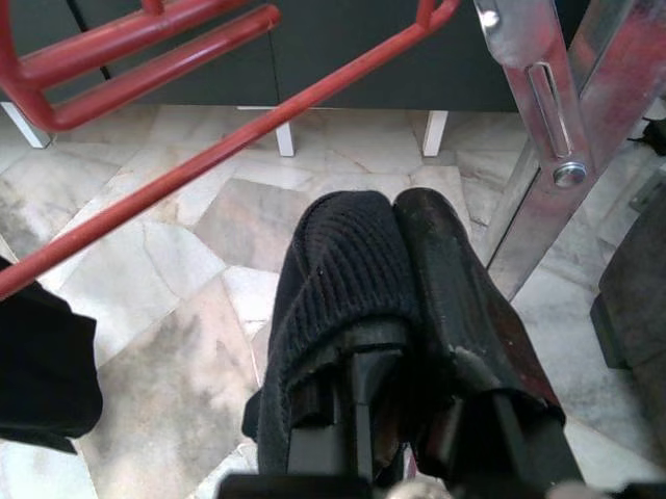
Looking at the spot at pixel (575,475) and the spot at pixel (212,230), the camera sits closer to the spot at pixel (575,475).
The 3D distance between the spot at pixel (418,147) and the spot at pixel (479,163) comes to 0.17 m.
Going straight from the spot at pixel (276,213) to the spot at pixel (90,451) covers 0.61 m.
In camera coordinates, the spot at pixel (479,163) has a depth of 1.12 m.
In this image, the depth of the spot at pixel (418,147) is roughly 1.16 m.
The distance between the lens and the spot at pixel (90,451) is 0.74 m.
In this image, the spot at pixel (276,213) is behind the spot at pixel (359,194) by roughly 0.96 m.
